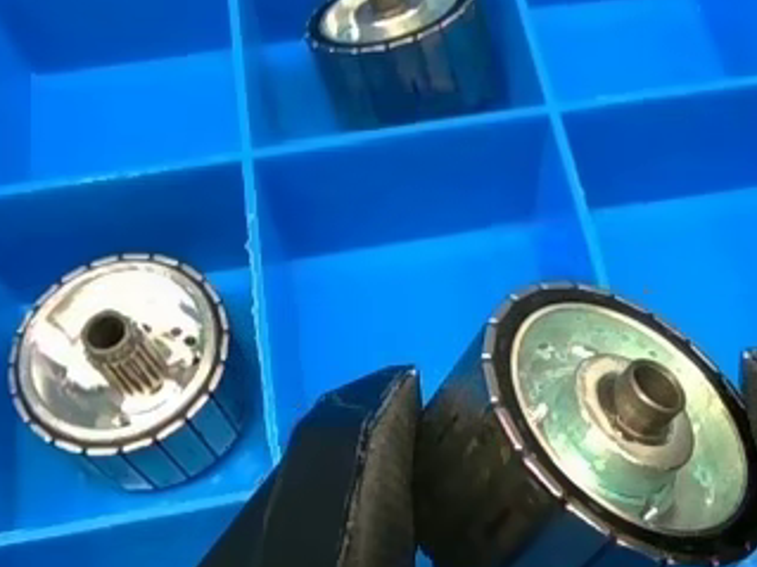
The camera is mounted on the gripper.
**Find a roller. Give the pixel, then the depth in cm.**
(124, 366), 13 centimetres

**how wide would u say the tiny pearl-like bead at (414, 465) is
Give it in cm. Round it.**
No tiny pearl-like bead visible.

